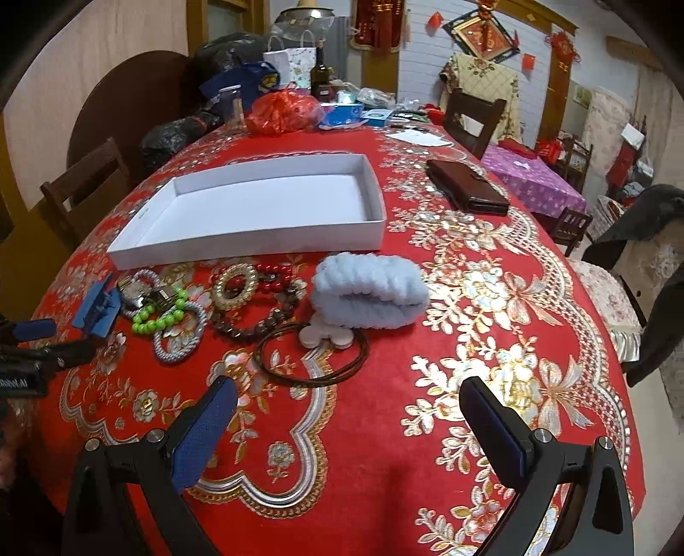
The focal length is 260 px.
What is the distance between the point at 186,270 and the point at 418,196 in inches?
12.10

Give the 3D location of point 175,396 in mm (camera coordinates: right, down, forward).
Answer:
(-122, 67, 155)

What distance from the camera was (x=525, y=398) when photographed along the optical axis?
15.0 cm

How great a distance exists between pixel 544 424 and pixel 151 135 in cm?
120.7

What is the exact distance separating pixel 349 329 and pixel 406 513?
12.7cm

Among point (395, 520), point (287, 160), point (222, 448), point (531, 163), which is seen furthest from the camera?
point (531, 163)

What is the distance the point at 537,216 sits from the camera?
1.253 meters

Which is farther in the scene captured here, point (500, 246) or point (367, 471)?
point (500, 246)

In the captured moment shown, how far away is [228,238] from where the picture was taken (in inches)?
9.00

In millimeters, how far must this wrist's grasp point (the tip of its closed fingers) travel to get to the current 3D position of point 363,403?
40

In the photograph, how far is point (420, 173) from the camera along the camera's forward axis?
0.394 m

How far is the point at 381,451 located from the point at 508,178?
6.149 feet

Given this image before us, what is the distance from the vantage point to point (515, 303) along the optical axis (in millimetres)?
209

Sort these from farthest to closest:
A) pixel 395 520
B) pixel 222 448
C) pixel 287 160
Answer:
pixel 287 160
pixel 222 448
pixel 395 520

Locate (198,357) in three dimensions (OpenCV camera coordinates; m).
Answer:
(-0.111, 0.041, 0.177)

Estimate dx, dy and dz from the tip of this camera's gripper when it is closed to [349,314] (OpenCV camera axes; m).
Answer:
(0.003, -0.029, 0.046)

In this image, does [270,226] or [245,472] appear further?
[270,226]

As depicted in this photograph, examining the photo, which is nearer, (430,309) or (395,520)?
(395,520)

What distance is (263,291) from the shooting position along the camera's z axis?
0.207 m

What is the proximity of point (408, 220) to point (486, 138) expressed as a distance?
0.559 metres

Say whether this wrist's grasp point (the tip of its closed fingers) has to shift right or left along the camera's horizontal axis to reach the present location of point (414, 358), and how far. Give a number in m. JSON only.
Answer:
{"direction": "right", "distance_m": 0.048}

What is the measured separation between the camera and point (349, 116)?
607 mm

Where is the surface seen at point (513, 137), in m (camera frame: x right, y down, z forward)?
(1.891, -1.855, 2.046)

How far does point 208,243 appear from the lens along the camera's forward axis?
23.1 centimetres

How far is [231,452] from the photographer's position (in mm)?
133

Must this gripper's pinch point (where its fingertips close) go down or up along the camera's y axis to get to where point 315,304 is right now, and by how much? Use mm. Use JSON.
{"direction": "up", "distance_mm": 36}

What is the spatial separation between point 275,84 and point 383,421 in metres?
1.050
